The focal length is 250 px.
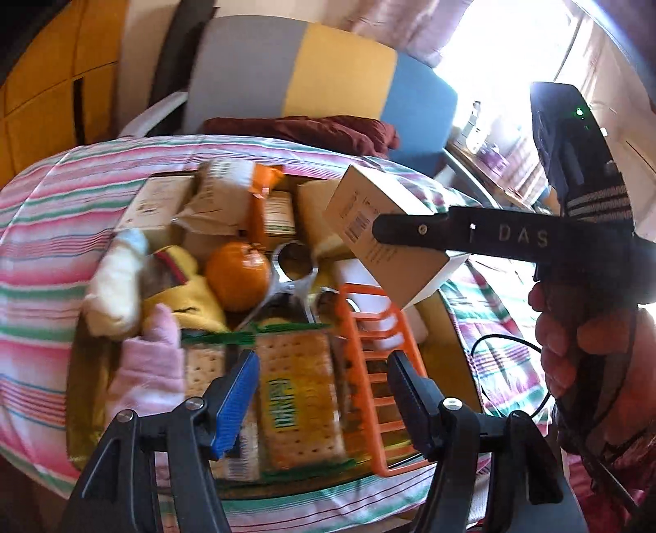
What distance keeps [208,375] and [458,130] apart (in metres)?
1.587

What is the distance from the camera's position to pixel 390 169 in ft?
1.553

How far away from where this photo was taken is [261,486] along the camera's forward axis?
0.121m

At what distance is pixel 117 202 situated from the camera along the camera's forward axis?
0.735ft

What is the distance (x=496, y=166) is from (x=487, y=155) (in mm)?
103

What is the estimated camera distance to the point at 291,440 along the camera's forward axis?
130mm

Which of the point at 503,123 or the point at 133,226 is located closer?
the point at 133,226

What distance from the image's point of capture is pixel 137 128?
386 mm

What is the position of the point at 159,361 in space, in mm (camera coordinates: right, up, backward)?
(-87, -40, -109)

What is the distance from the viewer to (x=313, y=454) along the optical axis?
129mm

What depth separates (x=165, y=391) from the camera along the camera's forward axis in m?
0.109

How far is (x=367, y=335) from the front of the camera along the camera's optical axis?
17.9 centimetres

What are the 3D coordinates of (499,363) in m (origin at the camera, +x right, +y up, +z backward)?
(0.216, -0.094, -0.244)

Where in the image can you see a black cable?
(497, 335)

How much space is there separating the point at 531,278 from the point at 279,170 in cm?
60.1

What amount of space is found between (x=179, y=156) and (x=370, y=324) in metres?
0.372

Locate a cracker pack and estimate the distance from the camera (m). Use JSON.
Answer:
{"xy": [299, 394], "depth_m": 0.144}

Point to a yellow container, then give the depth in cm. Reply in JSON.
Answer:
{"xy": [441, 324], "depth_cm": 20.1}

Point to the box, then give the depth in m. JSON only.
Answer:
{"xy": [388, 267], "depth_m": 0.147}

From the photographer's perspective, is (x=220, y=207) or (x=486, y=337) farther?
(x=486, y=337)

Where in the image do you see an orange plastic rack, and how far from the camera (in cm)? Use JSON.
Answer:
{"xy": [376, 368], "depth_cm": 17.3}

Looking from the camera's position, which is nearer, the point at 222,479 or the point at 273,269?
the point at 222,479
